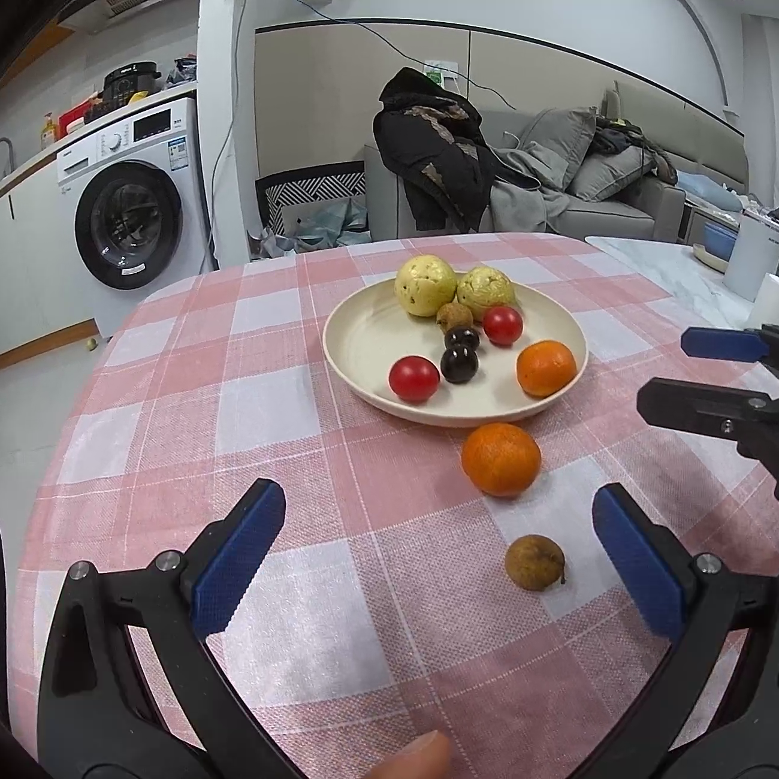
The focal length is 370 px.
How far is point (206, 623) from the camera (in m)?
0.055
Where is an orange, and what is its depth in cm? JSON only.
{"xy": [499, 455], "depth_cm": 17.0}
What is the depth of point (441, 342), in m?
0.296
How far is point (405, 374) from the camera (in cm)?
22.5
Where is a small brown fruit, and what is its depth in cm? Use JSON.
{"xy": [532, 561], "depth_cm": 13.6}
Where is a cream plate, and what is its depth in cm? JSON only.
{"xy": [369, 331], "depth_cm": 30.2}
